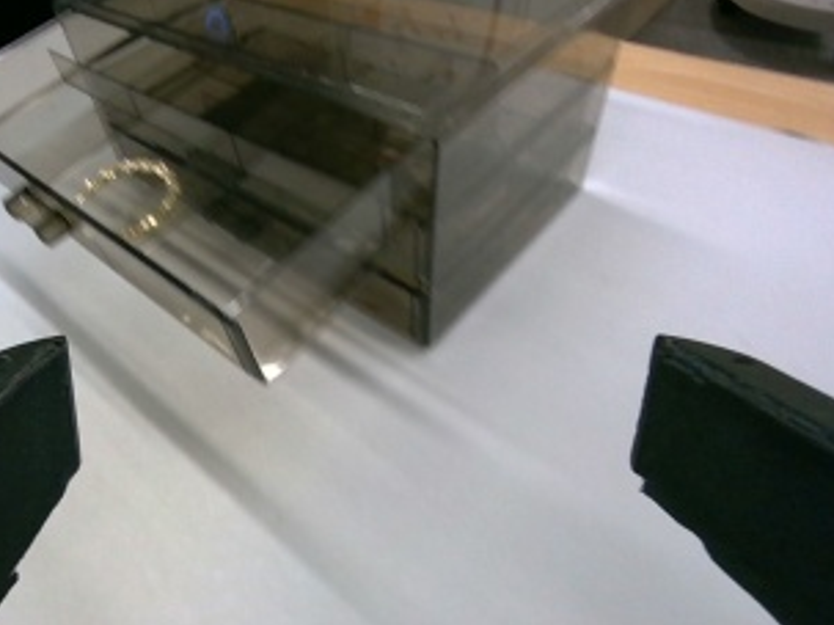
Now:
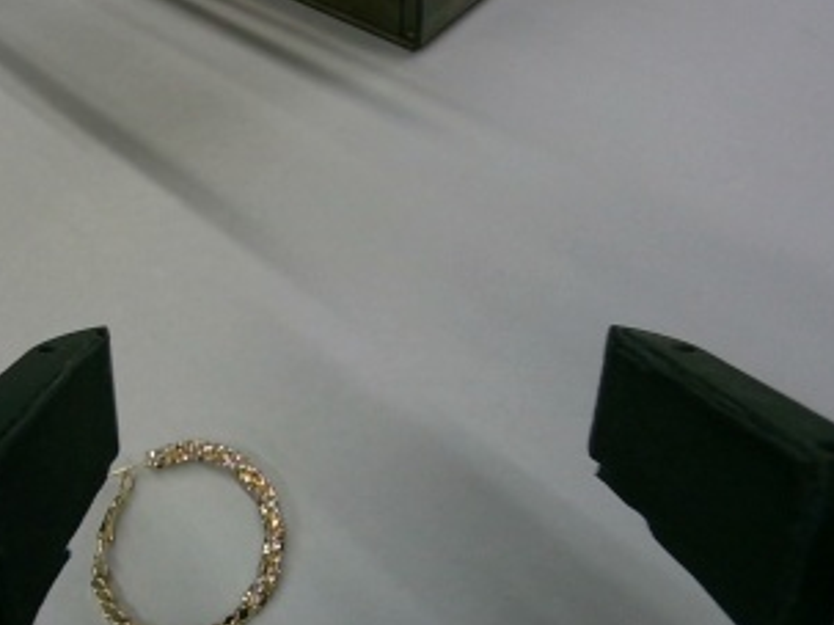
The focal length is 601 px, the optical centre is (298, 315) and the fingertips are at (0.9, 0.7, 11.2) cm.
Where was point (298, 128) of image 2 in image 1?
[330, 425]
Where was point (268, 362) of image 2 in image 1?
out of view
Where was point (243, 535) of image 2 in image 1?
out of view
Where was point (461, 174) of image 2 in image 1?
[470, 480]
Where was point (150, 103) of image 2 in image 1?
[201, 391]
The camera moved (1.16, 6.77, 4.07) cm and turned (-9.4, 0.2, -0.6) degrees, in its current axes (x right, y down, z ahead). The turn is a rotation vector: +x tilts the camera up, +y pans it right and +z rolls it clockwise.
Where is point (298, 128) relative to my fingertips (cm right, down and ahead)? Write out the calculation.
Match in image 1: (330, 425)
Lens distortion: small
With the camera's turn undone = (330, 425) rotated by (9.4, -0.2, 0.6) degrees = (327, 325)
Parallax in y = 325 - 128 = 197 px
Pixels from centre = 325 - 315 = 10 px
Depth = (focal length * move down - pixels from centre * move ahead) / parallax = (601 * 6.77 - 10 * 4.07) / 197 = (4068.77 - 40.7) / 197 = 4028.07 / 197 = 20.4 cm
Right of the camera = (x - centre x) * depth / focal length = (298 - 298) * 20.4 / 601 = 0.0 cm
Down from the camera = (y - centre y) * depth / focal length = (128 - 315) * 20.4 / 601 = -6.3 cm
Offset = (right, down, depth) - fingertips = (0.0, -6.3, 20.4) - (0.9, 0.7, 11.2) = (-0.9, -7.0, 9.2) cm
Between the fingers? no
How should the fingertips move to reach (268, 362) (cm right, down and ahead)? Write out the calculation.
Match in image 1: out of view, so can't triangulate
Estimated depth ~ 15.6 cm
Right of the camera = (x - centre x) * depth / focal length = (268 - 298) * 15.6 / 601 = -0.8 cm
Down from the camera = (y - centre y) * depth / focal length = (362 - 315) * 15.6 / 601 = 1.2 cm
Offset = (right, down, depth) - fingertips = (-0.8, 1.2, 15.6) - (0.9, 0.7, 11.2) = (-1.7, 0.5, 4.4) cm
Between the fingers? no
